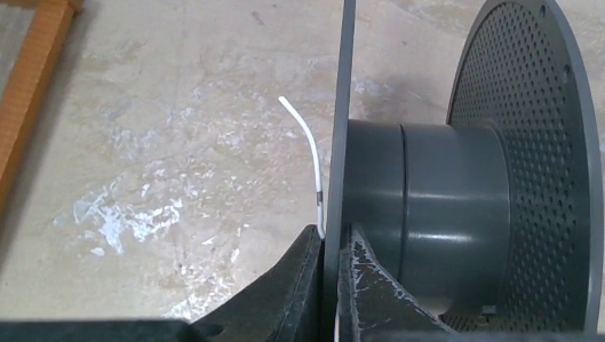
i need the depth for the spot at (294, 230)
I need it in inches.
Close to 12.4 in.

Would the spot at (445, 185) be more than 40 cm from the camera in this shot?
Nope

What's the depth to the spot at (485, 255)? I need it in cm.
Maybe 16.4 cm.

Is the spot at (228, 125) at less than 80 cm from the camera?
Yep

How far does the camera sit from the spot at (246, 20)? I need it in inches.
The spot at (246, 20) sits about 13.7 in away.

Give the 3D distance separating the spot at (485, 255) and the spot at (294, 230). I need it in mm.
About 165 mm.

